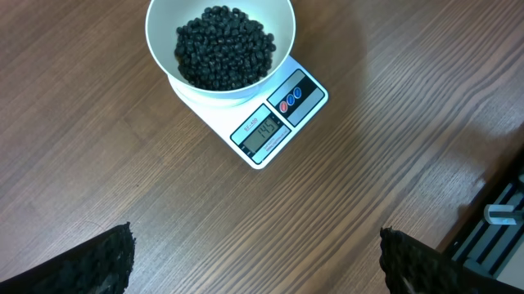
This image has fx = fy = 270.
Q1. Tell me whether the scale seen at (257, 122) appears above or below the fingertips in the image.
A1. above

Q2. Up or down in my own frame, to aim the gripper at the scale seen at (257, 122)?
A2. down

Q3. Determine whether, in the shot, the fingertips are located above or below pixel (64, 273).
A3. above

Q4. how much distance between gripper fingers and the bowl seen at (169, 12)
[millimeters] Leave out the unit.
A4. 320

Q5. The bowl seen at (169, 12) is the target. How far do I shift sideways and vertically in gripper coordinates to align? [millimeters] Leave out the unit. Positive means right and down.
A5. -113, -78

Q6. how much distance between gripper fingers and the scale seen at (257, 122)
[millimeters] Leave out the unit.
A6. 274

